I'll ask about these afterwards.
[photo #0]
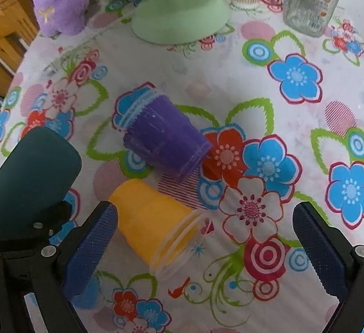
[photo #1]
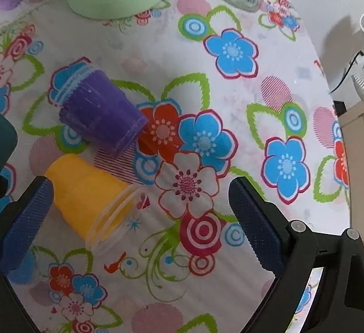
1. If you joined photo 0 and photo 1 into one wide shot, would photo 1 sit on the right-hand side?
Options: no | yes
yes
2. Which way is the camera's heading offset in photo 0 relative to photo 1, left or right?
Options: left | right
left
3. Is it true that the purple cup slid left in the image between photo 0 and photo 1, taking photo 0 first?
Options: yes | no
yes
